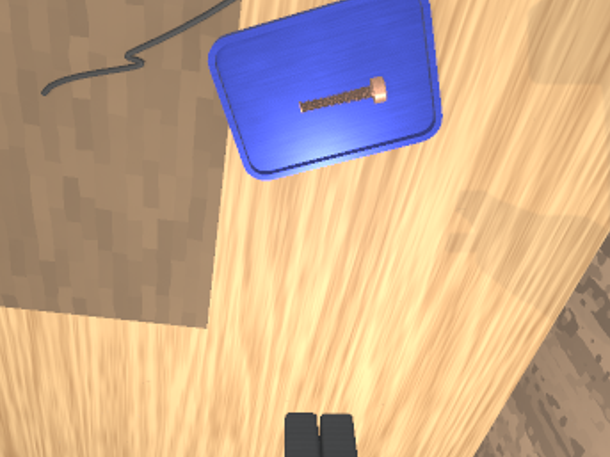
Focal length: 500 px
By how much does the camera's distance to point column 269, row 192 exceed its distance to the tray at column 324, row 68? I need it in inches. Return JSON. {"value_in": 2.4}
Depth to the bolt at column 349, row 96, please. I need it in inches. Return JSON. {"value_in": 14.6}
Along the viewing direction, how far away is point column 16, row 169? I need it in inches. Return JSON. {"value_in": 16.0}
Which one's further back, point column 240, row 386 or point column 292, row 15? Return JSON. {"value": "point column 240, row 386"}
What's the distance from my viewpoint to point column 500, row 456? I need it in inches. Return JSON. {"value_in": 30.4}
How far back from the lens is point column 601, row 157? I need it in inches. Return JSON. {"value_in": 16.9}
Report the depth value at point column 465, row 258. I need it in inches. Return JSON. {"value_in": 19.0}
